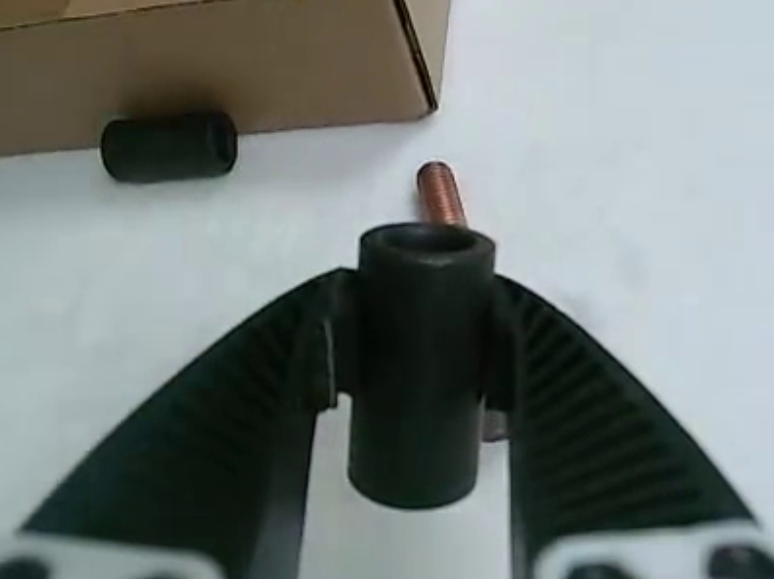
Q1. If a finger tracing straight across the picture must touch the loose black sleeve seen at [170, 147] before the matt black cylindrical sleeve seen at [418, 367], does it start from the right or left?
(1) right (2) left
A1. (2) left

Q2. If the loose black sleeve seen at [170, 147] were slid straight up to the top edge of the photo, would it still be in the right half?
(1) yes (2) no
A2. (2) no

